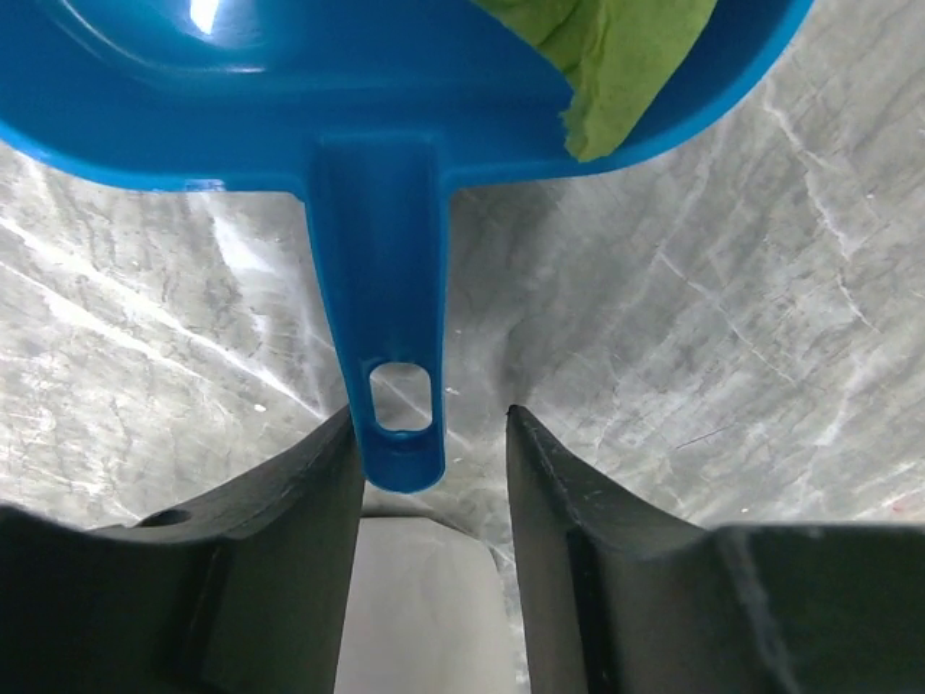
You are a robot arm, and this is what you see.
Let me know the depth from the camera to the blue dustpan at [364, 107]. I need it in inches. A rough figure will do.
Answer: 4 in
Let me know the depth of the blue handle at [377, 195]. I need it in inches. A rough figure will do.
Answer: 4 in
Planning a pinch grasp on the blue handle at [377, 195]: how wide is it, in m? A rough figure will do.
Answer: 0.02 m
